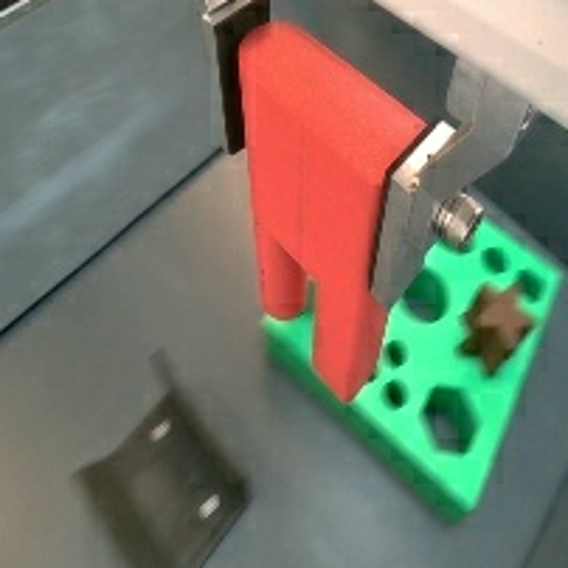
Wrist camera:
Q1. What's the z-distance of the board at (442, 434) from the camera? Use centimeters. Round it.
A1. The depth is 44 centimetres.

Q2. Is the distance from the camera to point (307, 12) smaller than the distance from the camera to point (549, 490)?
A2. No

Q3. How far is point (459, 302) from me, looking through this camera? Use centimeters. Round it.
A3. I'd estimate 45 centimetres.

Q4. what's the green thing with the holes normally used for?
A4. Holding matching shaped pegs or blocks

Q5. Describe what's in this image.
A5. A gripper holds a red two-legged block over a green board with variously shaped holes, one with a brown star-shaped piece at it, while a dark bracket-like part sits on the grey surface nearby.

